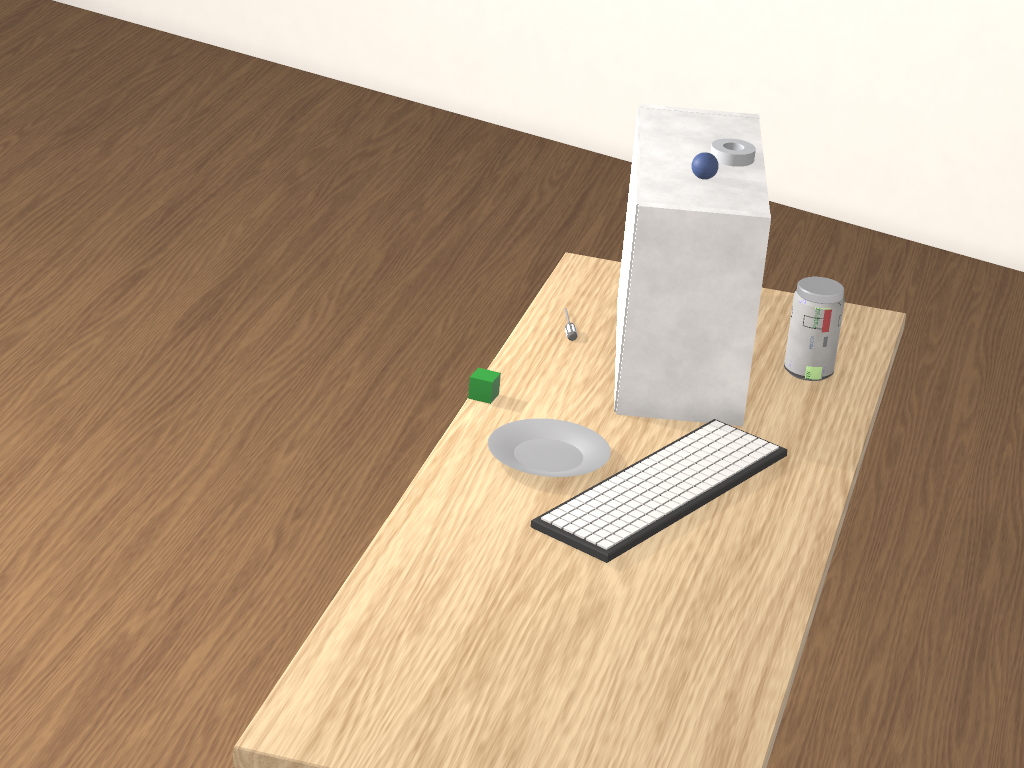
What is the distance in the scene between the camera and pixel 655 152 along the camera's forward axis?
3631mm

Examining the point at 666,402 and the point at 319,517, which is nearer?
the point at 666,402

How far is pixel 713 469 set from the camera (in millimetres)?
3416

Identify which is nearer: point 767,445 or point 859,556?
point 767,445

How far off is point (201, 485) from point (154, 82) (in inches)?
89.36

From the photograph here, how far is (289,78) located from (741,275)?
349.6 cm

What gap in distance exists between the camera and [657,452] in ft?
11.34

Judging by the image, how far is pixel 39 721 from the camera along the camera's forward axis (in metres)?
3.93

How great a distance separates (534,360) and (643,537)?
55.6 cm

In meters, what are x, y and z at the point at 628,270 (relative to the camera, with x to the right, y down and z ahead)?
(0.170, -0.165, 3.522)

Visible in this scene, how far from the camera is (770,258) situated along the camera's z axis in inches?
231.44

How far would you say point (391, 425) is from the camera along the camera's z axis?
16.229ft

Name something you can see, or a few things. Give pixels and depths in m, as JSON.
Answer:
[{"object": "keyboard", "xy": [658, 490], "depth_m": 3.349}, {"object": "ball", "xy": [705, 165], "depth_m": 3.522}]

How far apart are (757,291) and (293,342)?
195.9cm

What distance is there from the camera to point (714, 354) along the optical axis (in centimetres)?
353.1

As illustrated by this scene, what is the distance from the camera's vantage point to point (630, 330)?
3.52 m

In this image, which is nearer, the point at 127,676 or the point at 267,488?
the point at 127,676

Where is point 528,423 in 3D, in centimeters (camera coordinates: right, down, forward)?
(2.4, 5.7, 350.3)
